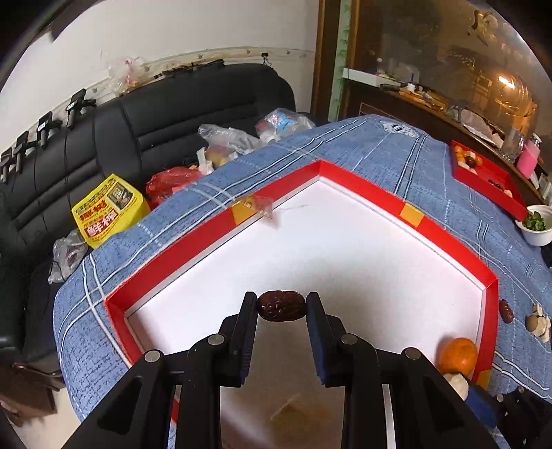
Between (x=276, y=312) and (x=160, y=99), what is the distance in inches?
39.83

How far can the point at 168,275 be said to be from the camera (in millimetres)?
144

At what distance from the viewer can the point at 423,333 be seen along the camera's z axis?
5.10 inches

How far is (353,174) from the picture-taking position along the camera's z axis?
0.715ft

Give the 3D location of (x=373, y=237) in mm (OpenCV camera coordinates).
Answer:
(94, -8, 193)

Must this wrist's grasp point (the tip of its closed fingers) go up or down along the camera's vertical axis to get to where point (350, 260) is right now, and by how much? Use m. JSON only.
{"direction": "up", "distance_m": 0.021}

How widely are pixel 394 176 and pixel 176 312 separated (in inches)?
12.92

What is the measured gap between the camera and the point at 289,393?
0.11 metres

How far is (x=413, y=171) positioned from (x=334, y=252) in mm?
265

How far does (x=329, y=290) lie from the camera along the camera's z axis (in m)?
0.15

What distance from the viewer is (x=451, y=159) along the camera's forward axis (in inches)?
14.94

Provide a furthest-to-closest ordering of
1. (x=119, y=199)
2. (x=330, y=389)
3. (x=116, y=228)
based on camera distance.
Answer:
1. (x=119, y=199)
2. (x=116, y=228)
3. (x=330, y=389)

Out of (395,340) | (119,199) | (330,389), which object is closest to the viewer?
(330,389)

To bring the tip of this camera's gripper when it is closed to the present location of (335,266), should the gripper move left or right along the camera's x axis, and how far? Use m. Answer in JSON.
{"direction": "right", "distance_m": 0.048}

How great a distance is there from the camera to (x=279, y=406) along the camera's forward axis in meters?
0.10

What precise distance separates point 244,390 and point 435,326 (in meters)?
0.16

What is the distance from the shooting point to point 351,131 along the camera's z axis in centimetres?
37.6

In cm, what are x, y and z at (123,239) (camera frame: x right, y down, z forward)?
(-14.9, -0.6, 16.7)

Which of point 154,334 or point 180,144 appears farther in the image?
point 180,144

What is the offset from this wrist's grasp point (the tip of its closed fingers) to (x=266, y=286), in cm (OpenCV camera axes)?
(-0.8, -0.5, 2.4)

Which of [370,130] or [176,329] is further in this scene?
[370,130]

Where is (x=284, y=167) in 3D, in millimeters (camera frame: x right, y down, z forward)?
(9, -100, 260)

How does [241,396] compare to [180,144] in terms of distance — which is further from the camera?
[180,144]

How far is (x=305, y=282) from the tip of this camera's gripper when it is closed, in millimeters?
36

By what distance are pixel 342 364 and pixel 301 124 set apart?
89.9cm

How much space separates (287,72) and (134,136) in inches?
39.83

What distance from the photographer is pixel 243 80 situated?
823 millimetres
